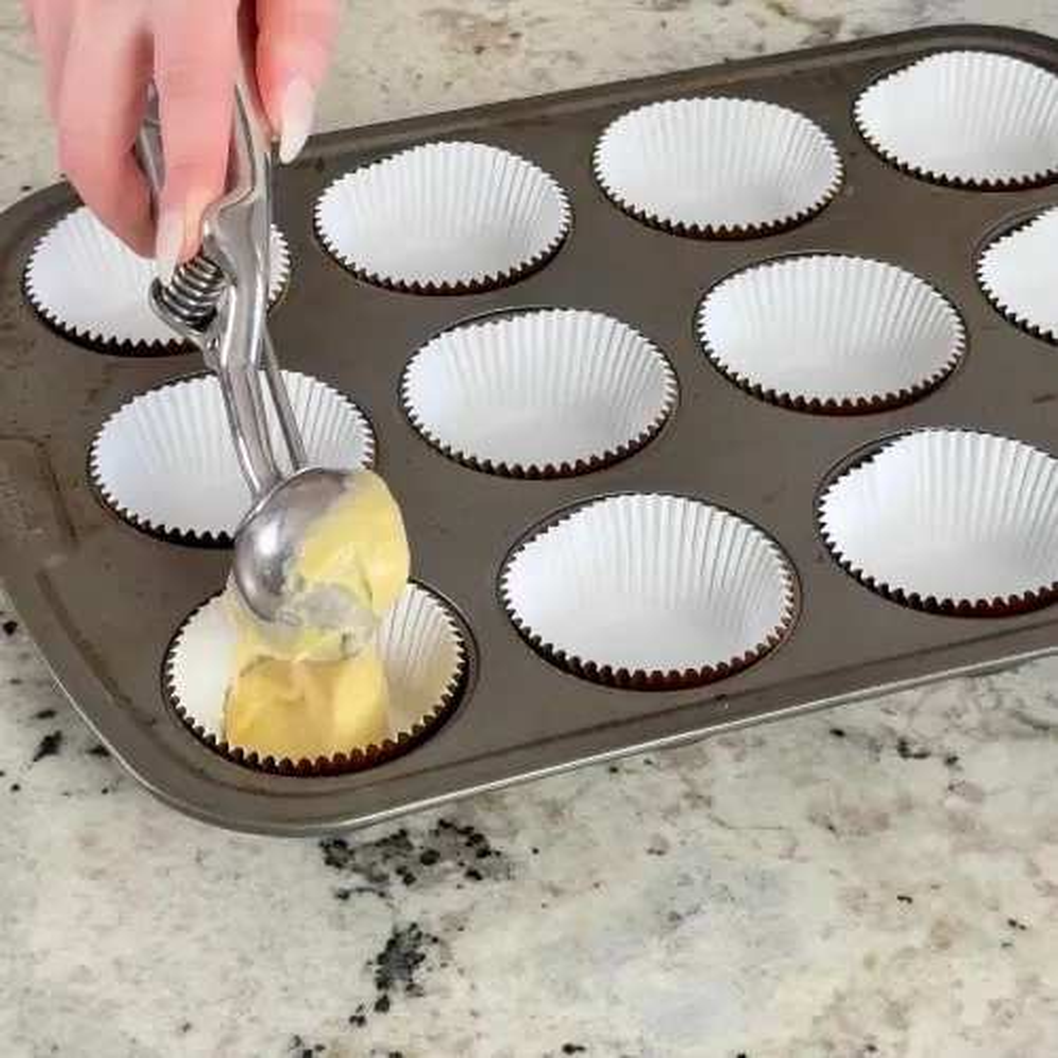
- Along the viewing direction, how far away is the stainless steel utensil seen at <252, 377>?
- 60.8 cm.
